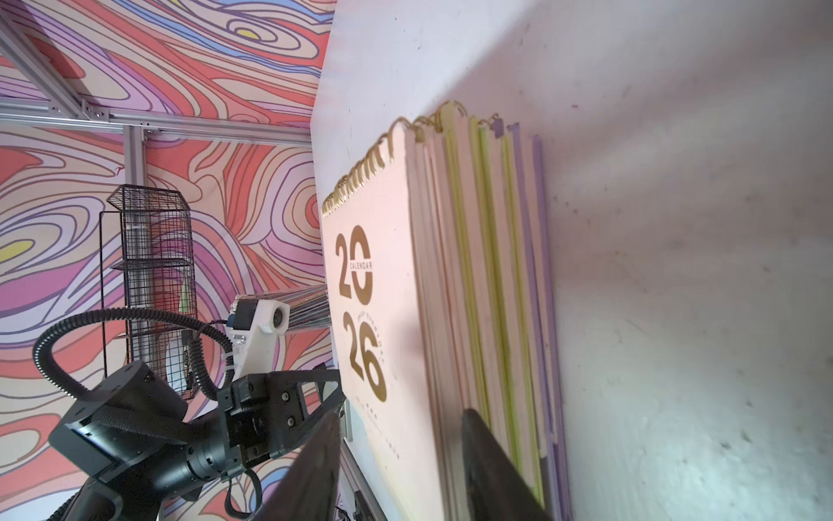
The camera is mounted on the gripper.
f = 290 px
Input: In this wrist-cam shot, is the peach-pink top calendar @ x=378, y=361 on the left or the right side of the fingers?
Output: left
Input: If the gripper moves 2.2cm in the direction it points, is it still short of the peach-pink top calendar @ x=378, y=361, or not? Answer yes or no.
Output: yes
